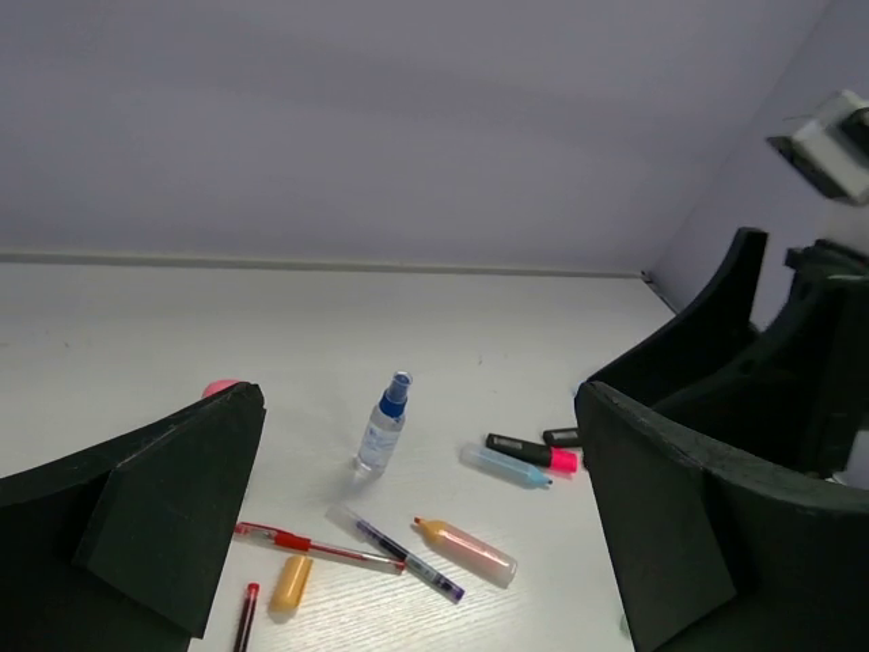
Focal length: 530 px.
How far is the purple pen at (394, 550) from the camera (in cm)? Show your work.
Real span: about 13.8 cm
Endpoints: (331, 508), (462, 596)
Span in pixels = sqrt((462 - 331)^2 + (596 - 508)^2) = 158 px
Depth = focal length * real span / span in pixels = 530 * 13.8 / 158 = 46.3 cm
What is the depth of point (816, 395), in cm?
18.5
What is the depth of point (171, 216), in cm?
66.5
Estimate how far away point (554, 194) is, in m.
0.857
